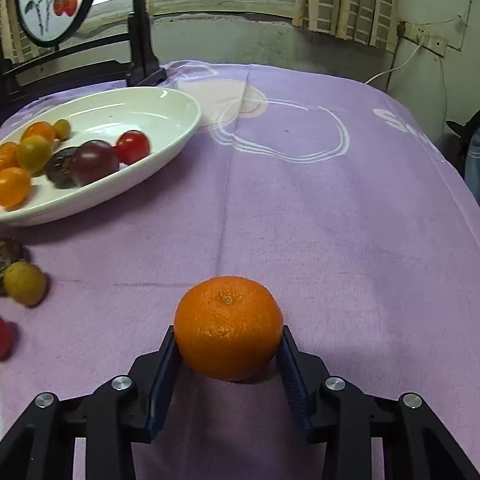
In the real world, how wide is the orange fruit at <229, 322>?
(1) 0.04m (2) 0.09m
(1) 0.04m

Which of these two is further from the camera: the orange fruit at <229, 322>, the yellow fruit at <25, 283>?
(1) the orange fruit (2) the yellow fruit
(2) the yellow fruit

